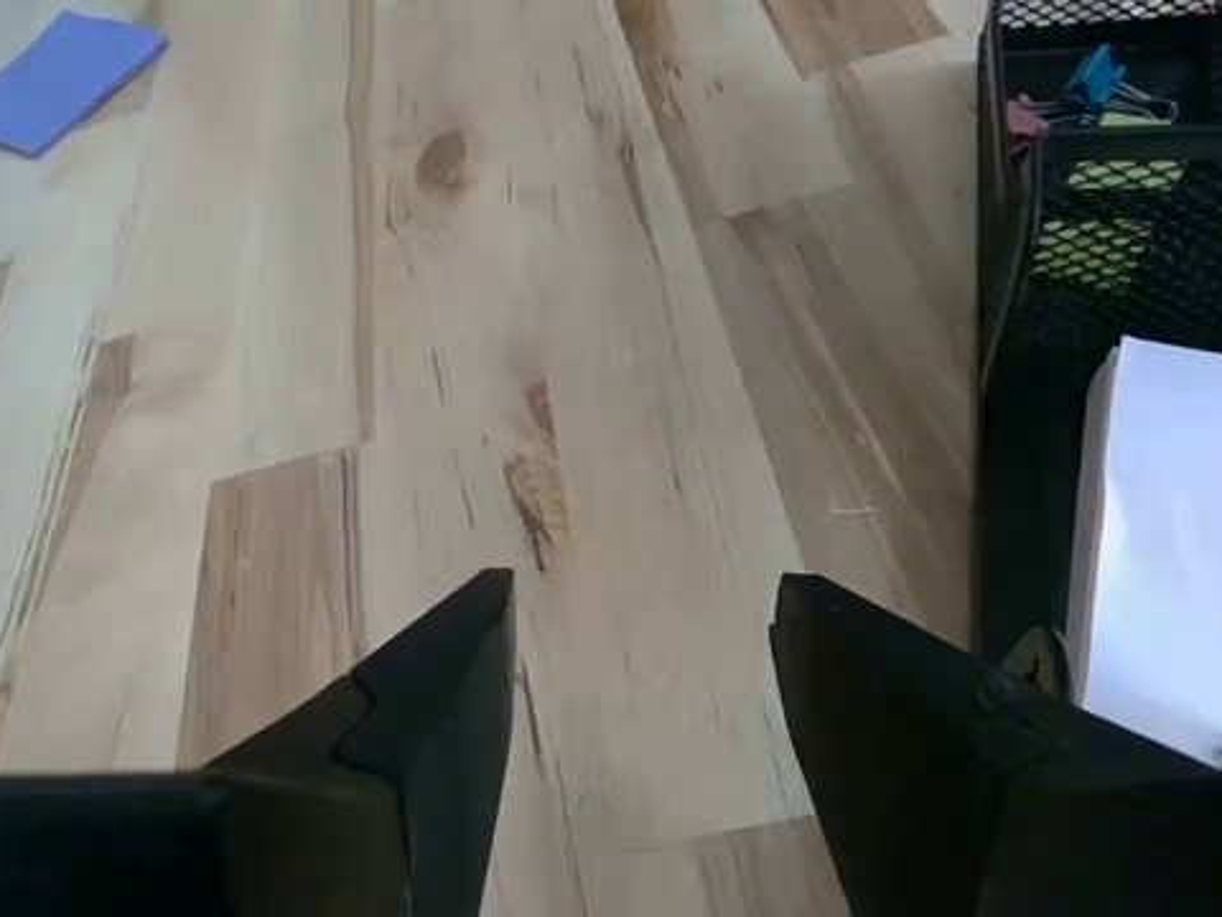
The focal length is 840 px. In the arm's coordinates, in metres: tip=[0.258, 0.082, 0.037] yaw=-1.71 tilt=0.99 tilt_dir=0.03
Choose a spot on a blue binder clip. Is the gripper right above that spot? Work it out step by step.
Blue binder clip: at (1095, 80)
Where the gripper would land: (703, 722)
Error right in the image ~ 0.110 m
Error up in the image ~ 0.145 m
Image right, in the arm's axes = (cos(yaw), sin(yaw)) = (cos(-1.71), sin(-1.71)) = (-0.139, -0.990)
Image up, in the arm's axes = (-sin(yaw), cos(yaw)) = (0.990, -0.139)
Move = error right * image right + error up * image up = 0.110 * (-0.139, -0.990) + 0.145 * (0.990, -0.139) = (0.128, -0.129) m
Goal = tip + move = (0.258, 0.082) + (0.128, -0.129) = (0.386, -0.047) m
Distance to move = sqrt(0.128**2 + (-0.129)**2) = 0.182 m
Lined up (within 0.02 m)? 0.182 >= 0.02, so no
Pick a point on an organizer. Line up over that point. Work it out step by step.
Organizer: at (1179, 233)
Where the gripper would land: (703, 722)
Error right in the image ~ 0.088 m
Error up in the image ~ 0.062 m
Image right, in the arm's axes = (cos(yaw), sin(yaw)) = (cos(-1.71), sin(-1.71)) = (-0.139, -0.990)
Image up, in the arm's axes = (-sin(yaw), cos(yaw)) = (0.990, -0.139)
Move = error right * image right + error up * image up = 0.088 * (-0.139, -0.990) + 0.062 * (0.990, -0.139) = (0.049, -0.096) m
Goal = tip + move = (0.258, 0.082) + (0.049, -0.096) = (0.307, -0.014) m
Distance to move = sqrt(0.049**2 + (-0.096)**2) = 0.108 m
Lined up already (within 0.02 m)? 0.108 >= 0.02, so no
